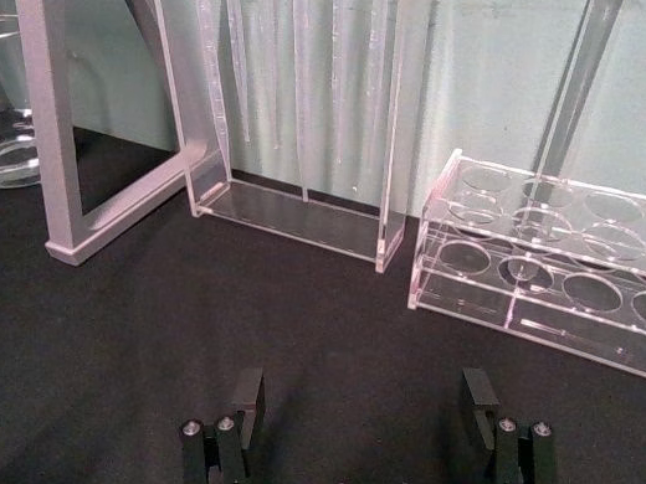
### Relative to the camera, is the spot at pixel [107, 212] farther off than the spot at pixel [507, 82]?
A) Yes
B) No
A)

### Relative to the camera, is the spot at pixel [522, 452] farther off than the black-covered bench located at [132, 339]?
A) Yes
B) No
B)

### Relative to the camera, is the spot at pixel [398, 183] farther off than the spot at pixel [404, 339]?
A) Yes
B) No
A)

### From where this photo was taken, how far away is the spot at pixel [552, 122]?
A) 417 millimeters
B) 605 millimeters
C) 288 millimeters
C)

